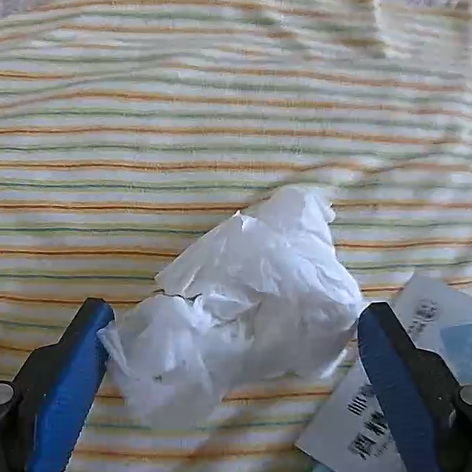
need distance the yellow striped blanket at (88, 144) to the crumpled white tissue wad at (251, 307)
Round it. around 9 cm
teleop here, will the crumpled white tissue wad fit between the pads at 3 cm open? no
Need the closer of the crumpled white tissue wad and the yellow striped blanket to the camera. the crumpled white tissue wad
